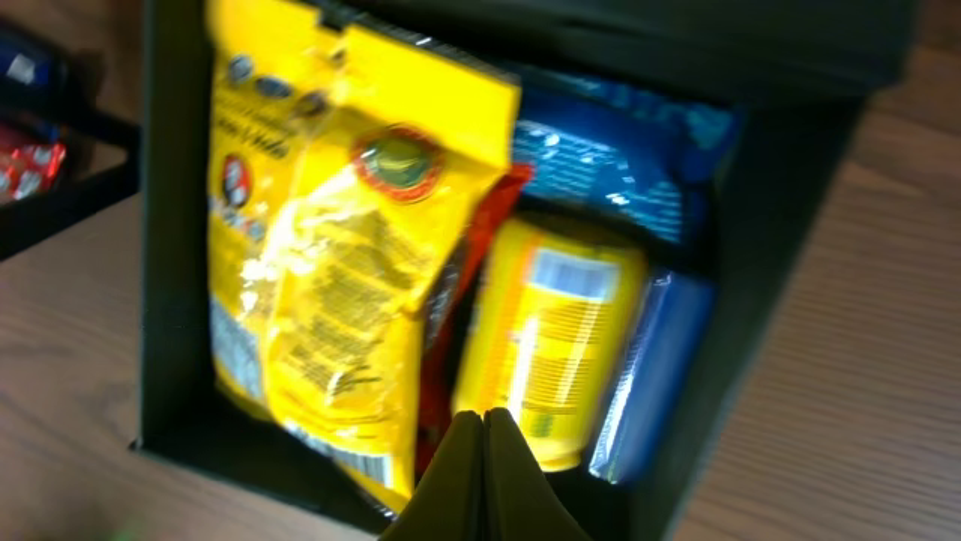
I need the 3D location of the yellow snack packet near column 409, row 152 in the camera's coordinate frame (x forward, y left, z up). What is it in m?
(0.141, 0.019, 0.033)

